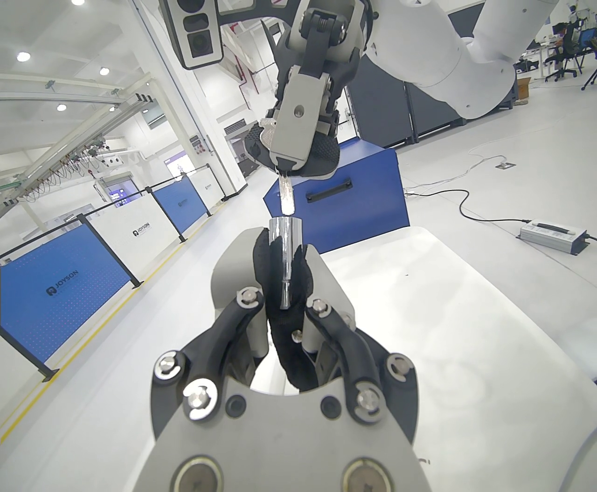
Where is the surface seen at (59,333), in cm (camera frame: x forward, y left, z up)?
(221.0, 241.4, -89.7)

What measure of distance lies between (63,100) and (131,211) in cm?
291.0

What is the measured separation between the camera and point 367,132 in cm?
365.8

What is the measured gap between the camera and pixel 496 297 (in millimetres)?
346

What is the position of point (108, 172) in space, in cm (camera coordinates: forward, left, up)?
(536.5, 442.7, 193.9)

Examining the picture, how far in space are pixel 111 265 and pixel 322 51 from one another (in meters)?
3.753

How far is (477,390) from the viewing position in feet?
0.843

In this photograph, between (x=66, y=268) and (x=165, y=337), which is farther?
(x=66, y=268)

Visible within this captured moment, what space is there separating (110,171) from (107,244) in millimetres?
3603

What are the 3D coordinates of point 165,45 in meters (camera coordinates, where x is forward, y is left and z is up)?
(4.180, 2.419, 4.096)

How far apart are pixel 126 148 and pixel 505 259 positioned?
7.654 metres

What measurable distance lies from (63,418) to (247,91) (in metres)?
8.043

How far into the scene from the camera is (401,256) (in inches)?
21.07

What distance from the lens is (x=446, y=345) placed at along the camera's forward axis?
0.322 m

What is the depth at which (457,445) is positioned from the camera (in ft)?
0.730

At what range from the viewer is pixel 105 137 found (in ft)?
18.174

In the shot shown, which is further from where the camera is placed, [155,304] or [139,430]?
[155,304]

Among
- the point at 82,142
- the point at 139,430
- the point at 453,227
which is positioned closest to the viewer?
the point at 139,430

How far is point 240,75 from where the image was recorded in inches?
264.75

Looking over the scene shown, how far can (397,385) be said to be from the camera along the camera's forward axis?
0.068m

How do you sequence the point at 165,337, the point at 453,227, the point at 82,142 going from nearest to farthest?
1. the point at 453,227
2. the point at 165,337
3. the point at 82,142

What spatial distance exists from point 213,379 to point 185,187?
18.158 feet

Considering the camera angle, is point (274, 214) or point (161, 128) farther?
point (161, 128)
